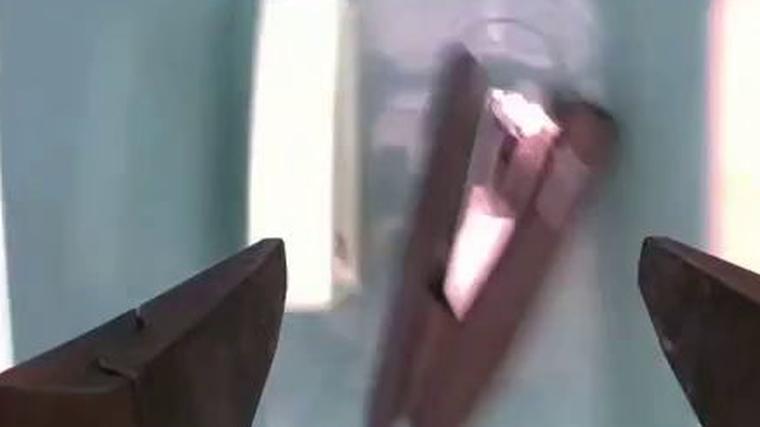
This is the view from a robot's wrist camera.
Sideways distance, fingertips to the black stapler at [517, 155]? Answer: Right: 2.9 centimeters
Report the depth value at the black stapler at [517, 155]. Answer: 20.6 centimeters
